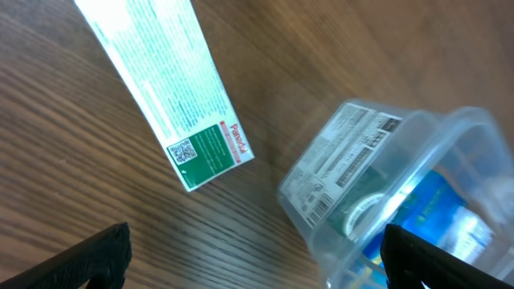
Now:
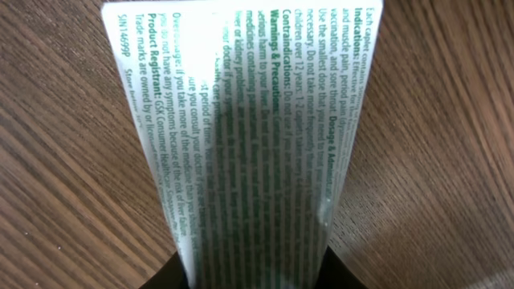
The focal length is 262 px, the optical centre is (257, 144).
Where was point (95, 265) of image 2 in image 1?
[93, 166]
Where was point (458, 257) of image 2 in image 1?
[302, 95]
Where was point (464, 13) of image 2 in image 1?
out of view
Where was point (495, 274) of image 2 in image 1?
[324, 100]
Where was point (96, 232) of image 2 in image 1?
[86, 141]
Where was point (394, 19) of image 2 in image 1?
out of view
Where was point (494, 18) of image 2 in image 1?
out of view
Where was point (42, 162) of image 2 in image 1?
[35, 101]
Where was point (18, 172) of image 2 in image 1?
[20, 113]
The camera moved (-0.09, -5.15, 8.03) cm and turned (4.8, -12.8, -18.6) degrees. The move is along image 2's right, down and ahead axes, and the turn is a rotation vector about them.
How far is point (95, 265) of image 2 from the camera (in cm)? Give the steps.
Match in image 1: (93, 166)
Lens distortion: small
With the camera's turn undone = (93, 166) rotated by (-4.8, 12.8, 18.6) degrees = (162, 145)
Disparity in y = 145 - 265 = -120 px
Pixels from centre = 145 - 144 = 1 px
Depth = (focal length * move down - pixels from centre * move ahead) / disparity = (262 * (-5.15) - 1 * 8.03) / (-120) = (-1349.3 - 8.03) / (-120) = -1357.33 / (-120) = 11.3 cm
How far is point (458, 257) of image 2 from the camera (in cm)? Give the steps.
Match in image 1: (302, 95)
Lens distortion: small
With the camera's turn undone = (302, 95) rotated by (-4.8, 12.8, 18.6) degrees = (375, 142)
Disparity in y = 142 - 257 = -115 px
Pixels from centre = 142 - 144 = -2 px
Depth = (focal length * move down - pixels from centre * move ahead) / disparity = (262 * (-5.15) - (-2) * 8.03) / (-115) = (-1349.3 - (-16.06)) / (-115) = -1333.24 / (-115) = 11.6 cm
